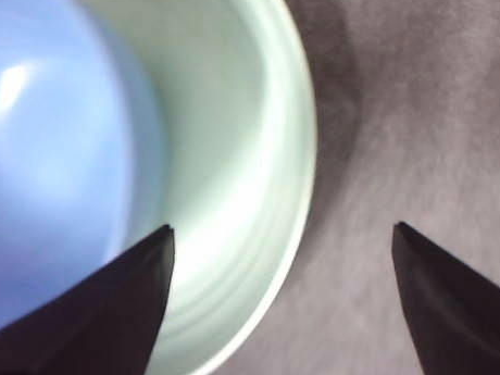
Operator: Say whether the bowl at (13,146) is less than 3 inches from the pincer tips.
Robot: no
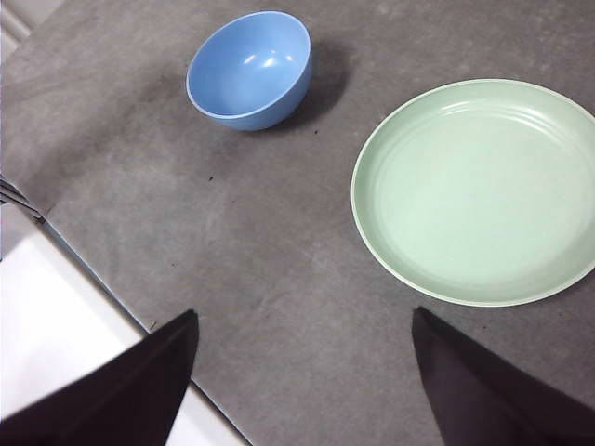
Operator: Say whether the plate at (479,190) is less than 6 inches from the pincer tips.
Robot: no
